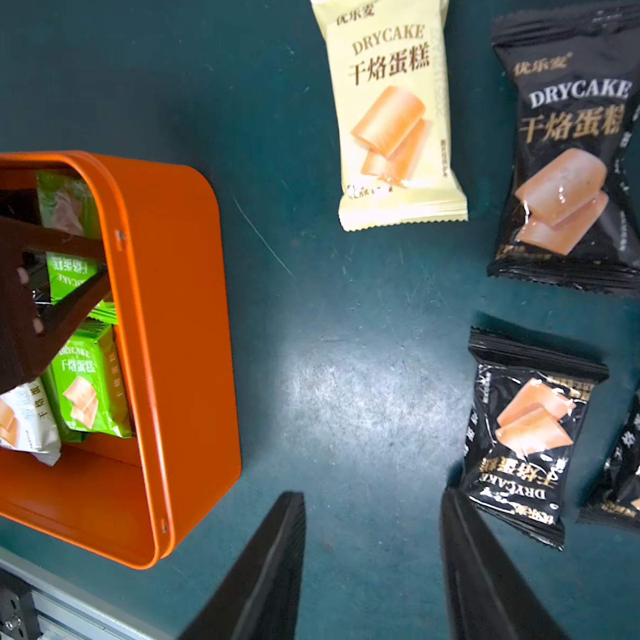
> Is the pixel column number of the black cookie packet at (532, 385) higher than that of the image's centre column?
Yes
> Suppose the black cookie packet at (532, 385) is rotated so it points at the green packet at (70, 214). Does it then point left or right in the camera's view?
Left
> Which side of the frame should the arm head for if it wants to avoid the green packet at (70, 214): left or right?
Right
